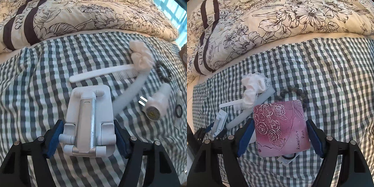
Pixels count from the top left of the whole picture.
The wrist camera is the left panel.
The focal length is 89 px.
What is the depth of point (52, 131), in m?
0.09
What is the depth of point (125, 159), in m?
0.11
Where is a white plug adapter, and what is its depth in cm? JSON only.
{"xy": [156, 103], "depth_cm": 11.2}
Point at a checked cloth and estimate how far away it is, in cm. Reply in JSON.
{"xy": [25, 93], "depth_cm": 14.0}
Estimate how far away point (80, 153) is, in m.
0.08
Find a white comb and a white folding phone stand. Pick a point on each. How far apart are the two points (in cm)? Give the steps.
White comb: at (101, 73), depth ≈ 16.3 cm
White folding phone stand: at (88, 122), depth ≈ 9.4 cm
Gap across the image ≈ 7.8 cm
Depth gap = 16.3 − 9.4 = 6.9 cm
Total distance = √(gap across the image² + depth gap²) = √(7.8² + 6.9²) = 10.4 cm
